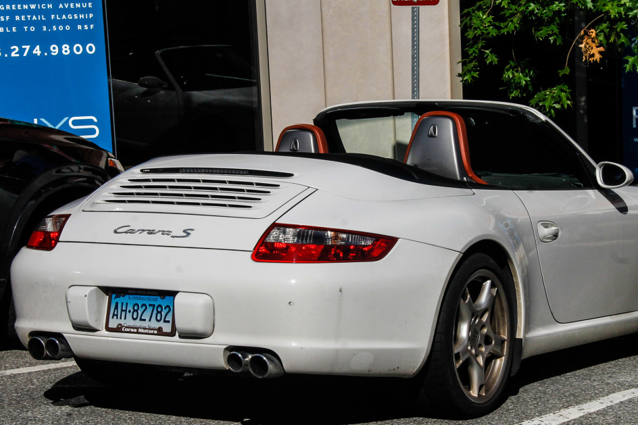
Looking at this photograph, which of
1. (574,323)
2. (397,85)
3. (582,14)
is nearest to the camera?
(574,323)

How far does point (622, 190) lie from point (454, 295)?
6.28 feet

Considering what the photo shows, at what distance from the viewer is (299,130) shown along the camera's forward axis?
18.7 feet

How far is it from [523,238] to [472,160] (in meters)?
0.72

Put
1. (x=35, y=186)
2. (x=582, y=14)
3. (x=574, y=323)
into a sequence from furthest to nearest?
(x=582, y=14), (x=35, y=186), (x=574, y=323)

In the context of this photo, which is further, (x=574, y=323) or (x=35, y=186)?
(x=35, y=186)

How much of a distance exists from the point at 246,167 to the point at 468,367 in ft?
4.24

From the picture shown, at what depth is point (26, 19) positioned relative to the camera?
417 inches

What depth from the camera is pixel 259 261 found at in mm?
4002

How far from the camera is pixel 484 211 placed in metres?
4.61

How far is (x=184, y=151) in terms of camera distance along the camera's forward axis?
11.0 metres

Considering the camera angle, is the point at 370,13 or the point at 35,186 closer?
the point at 35,186

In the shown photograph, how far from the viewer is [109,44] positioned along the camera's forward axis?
10739 millimetres

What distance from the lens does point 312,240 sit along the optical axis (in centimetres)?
401

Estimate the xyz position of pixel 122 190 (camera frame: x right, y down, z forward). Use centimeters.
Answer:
(-87, -10, 467)

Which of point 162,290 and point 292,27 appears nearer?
point 162,290

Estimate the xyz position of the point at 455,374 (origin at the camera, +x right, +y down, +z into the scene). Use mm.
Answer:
(565, 673, 4342)

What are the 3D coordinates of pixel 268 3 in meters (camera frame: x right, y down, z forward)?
(-0.53, -2.21, 11.13)

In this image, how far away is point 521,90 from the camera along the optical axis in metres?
9.04

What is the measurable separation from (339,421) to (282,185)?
1055 mm

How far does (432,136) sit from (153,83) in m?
6.26

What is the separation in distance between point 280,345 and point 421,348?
60 centimetres

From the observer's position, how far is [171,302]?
411 cm
